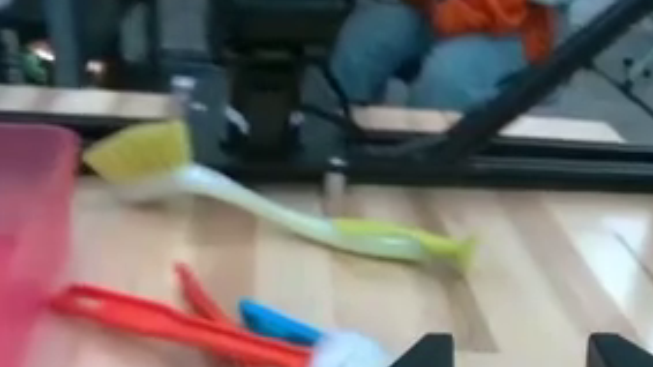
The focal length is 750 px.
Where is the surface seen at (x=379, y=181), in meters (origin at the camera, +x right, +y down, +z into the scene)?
(0.042, -0.001, 0.573)

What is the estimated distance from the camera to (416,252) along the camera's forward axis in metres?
0.470

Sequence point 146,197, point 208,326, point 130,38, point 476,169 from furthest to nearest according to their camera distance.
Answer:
1. point 130,38
2. point 476,169
3. point 146,197
4. point 208,326

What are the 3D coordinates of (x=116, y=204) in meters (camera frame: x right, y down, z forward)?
(-0.134, 0.015, 0.520)

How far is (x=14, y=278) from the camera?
0.339 meters

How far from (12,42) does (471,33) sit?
134.7 centimetres

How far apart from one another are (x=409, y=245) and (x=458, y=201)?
0.100 metres

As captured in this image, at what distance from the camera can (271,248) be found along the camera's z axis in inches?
18.91

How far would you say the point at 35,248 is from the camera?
1.223 feet

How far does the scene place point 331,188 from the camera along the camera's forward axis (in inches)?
21.54

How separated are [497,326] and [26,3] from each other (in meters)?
2.212

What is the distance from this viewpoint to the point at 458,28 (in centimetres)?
183.4

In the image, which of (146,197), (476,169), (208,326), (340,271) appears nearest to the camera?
(208,326)

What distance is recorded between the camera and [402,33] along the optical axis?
1909 millimetres

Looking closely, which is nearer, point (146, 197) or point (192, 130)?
point (146, 197)

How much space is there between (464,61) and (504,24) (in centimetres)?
12.8

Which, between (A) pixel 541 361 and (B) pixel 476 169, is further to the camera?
(B) pixel 476 169

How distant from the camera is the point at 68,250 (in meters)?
0.456

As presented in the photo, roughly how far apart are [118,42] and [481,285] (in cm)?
219.3

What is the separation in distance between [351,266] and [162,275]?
0.110 metres

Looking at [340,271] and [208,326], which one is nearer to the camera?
[208,326]

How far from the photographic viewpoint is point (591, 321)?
419 mm

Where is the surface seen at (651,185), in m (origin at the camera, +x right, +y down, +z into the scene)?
(0.272, 0.001, 0.593)
